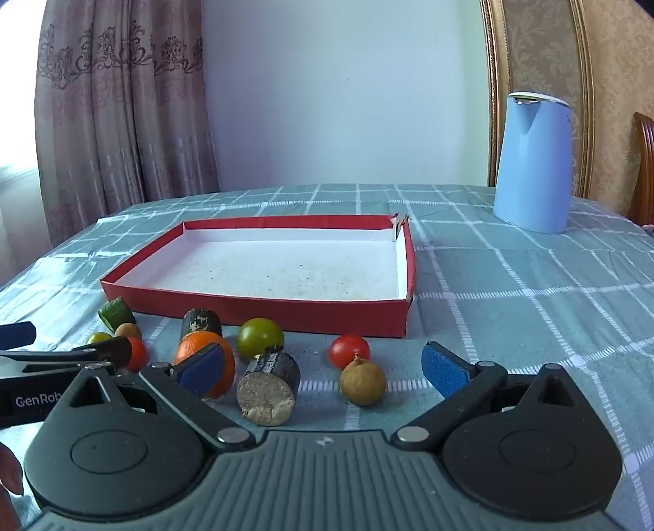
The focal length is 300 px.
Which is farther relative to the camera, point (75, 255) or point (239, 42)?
point (239, 42)

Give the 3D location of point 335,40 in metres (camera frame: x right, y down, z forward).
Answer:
(0.042, -0.899, 0.927)

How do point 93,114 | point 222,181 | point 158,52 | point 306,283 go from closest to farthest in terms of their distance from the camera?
1. point 306,283
2. point 93,114
3. point 158,52
4. point 222,181

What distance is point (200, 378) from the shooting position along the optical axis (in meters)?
0.100

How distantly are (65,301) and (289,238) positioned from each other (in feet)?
1.081

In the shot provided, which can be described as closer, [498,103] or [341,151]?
[498,103]

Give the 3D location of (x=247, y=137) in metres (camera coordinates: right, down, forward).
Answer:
(-0.343, -0.611, 1.245)

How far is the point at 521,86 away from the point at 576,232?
642 millimetres

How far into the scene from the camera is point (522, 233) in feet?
1.321

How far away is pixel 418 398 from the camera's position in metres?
0.173

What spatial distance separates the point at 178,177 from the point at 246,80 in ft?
1.729

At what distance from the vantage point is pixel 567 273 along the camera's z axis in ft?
0.936

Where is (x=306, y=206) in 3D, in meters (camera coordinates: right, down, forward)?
(-0.033, -0.123, 0.553)

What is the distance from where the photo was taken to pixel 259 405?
0.157 meters

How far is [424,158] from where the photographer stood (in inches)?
41.16

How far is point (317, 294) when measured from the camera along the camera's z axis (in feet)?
0.954

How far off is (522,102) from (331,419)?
48.9cm

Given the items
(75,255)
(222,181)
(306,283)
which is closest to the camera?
(306,283)

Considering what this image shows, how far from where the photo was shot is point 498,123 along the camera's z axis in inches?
30.91

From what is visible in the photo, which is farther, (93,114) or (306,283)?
(93,114)

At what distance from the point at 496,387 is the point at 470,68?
1.152 meters

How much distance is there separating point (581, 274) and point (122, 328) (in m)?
0.499

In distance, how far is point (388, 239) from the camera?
38.1cm
